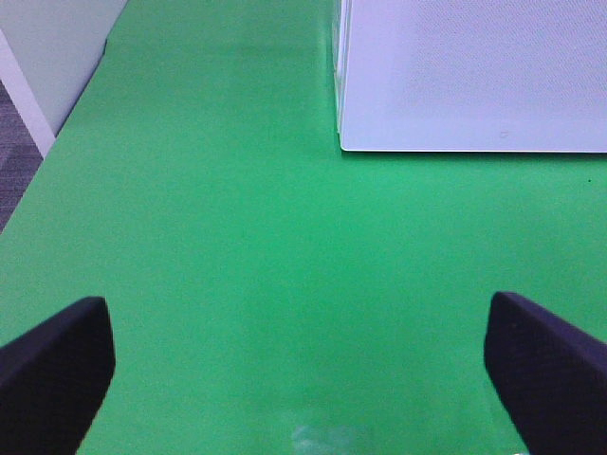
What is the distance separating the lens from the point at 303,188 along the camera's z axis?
497 millimetres

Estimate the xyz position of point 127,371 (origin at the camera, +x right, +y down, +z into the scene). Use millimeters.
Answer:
(-134, 127, 365)

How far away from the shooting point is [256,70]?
0.656 meters

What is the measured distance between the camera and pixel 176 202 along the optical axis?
19.18 inches

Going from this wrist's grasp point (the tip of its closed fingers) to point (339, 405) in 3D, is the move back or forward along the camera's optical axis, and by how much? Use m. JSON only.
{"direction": "forward", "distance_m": 0.221}

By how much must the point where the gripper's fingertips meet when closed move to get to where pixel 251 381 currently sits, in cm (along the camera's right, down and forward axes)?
(-3.8, 10.0, 23.5)

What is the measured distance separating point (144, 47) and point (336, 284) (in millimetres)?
499

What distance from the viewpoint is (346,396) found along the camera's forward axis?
0.346 metres

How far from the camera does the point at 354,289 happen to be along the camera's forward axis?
41.0 centimetres

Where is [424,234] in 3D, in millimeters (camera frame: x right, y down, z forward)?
(118, 27, 450)

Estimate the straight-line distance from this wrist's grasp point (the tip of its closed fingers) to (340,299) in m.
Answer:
0.289

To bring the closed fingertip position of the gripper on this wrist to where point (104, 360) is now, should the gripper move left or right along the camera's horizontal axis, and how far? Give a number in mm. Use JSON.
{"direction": "left", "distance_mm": 48}

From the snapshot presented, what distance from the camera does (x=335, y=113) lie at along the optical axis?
0.583 metres

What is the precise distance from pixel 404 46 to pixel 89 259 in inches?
13.87

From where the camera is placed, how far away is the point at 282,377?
1.171 ft

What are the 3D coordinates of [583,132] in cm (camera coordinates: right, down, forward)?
(29.8, -7.9, 50.0)

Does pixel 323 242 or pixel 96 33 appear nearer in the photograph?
pixel 323 242

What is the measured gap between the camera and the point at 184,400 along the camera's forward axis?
13.69 inches

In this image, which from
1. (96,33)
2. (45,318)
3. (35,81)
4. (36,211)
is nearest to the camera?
(45,318)

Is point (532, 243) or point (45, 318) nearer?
point (45, 318)

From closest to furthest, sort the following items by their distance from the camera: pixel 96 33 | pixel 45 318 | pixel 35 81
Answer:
pixel 45 318 < pixel 35 81 < pixel 96 33

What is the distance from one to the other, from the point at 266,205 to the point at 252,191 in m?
0.026

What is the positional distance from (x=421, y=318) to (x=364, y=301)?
48 millimetres

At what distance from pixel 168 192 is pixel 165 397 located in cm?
21.8

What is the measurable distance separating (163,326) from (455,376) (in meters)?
0.235

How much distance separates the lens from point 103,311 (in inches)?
4.49

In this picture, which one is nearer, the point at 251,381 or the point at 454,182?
the point at 251,381
